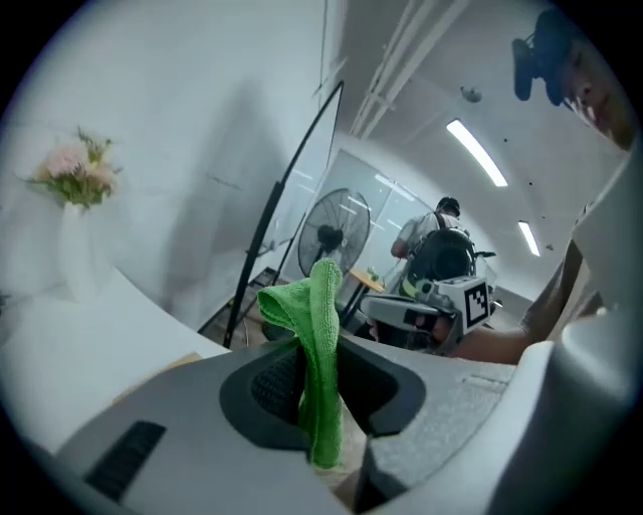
The point at (262, 194) is how far from the camera, in m?
about 1.14m
I want to know how far the point at (437, 177) is from the camera. I need it in m.
about 2.46m
Is the point at (359, 132) out past 5m from the camera?
no
Report the point-to-point distance between the point at (359, 132) and the point at (262, 194). I need it in m.
about 2.31m
From the point at (446, 195), how far is the point at (437, 177), in m?
about 0.44m
How much distance separates the camera from the point at (446, 195), in m?
about 2.55m
